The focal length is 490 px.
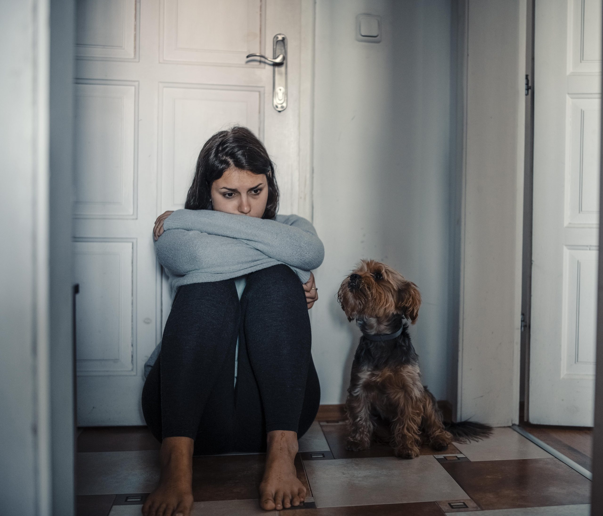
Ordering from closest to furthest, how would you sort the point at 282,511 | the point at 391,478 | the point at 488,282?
the point at 282,511 → the point at 391,478 → the point at 488,282

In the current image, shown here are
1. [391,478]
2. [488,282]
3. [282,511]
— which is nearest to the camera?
[282,511]

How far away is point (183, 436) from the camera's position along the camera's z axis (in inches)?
43.3

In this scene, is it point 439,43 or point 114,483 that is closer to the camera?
point 114,483

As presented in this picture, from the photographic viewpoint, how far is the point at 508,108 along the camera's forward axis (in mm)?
1722

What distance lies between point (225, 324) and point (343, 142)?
970 millimetres

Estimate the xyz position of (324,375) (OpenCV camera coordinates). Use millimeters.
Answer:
(91, 459, 1892)

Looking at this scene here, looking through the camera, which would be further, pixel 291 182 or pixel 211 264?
pixel 291 182

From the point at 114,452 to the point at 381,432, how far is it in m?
0.87

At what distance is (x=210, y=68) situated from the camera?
70.9 inches

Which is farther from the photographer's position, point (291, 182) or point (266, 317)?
point (291, 182)

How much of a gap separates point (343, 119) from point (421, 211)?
1.55 ft

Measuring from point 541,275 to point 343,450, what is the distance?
37.3 inches

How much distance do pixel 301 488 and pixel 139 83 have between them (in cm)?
147

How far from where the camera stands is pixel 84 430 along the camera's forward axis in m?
1.76

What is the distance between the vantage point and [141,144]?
5.86 ft

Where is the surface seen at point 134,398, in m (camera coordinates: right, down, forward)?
(-0.63, 0.53, 1.81)

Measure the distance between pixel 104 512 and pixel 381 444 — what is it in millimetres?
843

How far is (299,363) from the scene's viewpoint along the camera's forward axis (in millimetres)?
1195

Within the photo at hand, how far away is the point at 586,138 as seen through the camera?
1.73 metres

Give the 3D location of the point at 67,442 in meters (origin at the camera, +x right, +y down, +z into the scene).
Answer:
(-0.35, 0.27, 0.72)

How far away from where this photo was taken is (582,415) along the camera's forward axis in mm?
1735

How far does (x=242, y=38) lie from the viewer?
71.3 inches
